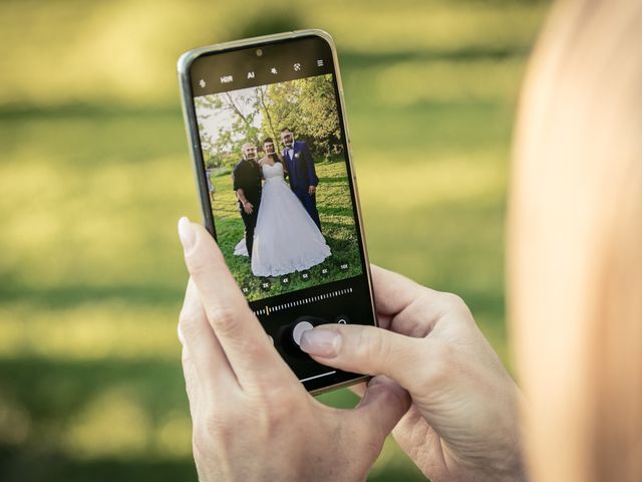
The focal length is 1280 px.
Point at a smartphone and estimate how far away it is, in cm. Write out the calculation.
Pixel: (280, 187)
Edge pixels: (247, 39), (328, 389)
Span in pixels = sqrt((328 - 247)**2 + (389 - 39)**2) = 359 px
True span ~ 15.8 cm
Distance from the camera = focal length * true span / span in pixels = 1280 * 15.8 / 359 = 56.3 cm
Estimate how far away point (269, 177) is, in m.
0.559
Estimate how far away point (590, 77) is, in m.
0.339
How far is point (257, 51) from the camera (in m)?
0.557
